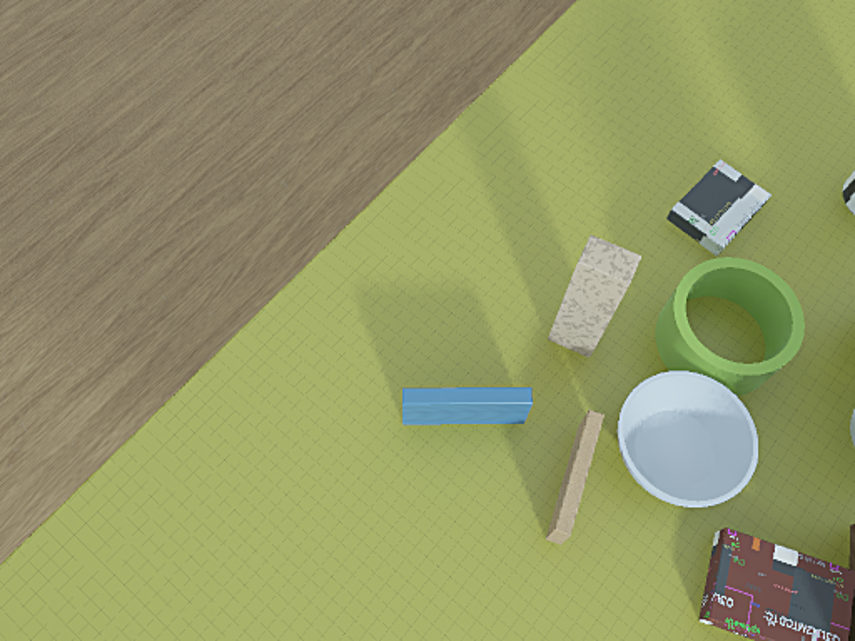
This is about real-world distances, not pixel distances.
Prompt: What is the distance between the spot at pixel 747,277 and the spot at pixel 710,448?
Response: 0.13m.

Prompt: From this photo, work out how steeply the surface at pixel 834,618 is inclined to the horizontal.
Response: 0°.

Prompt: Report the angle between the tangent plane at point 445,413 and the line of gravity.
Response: 0°.

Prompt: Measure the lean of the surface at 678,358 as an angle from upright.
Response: 0°.

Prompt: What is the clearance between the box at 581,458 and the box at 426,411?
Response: 0.04m.

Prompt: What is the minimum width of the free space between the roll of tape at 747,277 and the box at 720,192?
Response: 0.03m.

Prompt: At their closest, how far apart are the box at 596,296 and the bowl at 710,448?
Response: 0.04m.

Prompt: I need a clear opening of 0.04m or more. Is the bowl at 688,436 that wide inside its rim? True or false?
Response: True.

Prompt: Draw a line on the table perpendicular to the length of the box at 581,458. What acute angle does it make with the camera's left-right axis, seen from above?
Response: 18°.

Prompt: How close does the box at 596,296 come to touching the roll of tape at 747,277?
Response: 0.04m.

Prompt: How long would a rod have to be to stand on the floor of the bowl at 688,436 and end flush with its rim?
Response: 0.03m.

